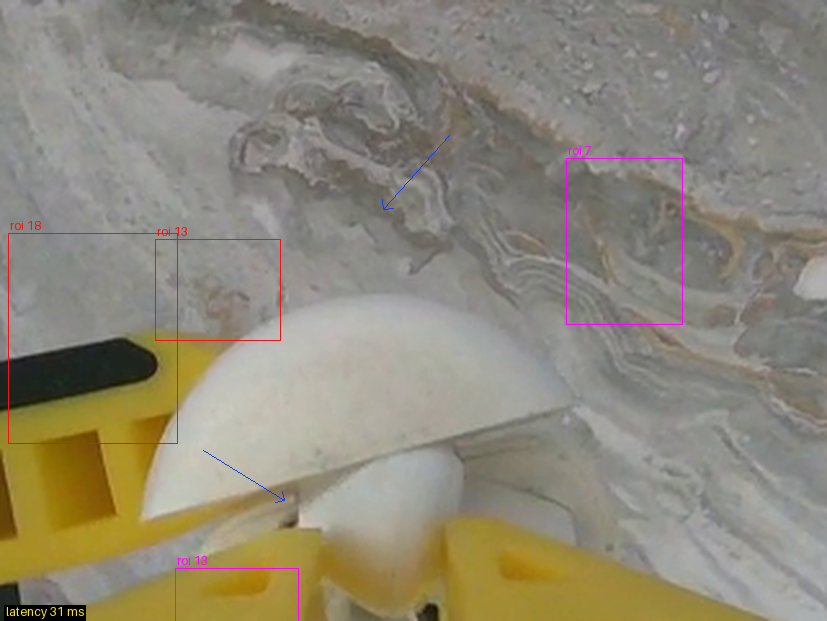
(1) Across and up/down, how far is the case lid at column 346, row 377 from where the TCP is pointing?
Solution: Left 0.4 cm / up 1.2 cm.
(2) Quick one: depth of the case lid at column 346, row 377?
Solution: 10.0 cm.
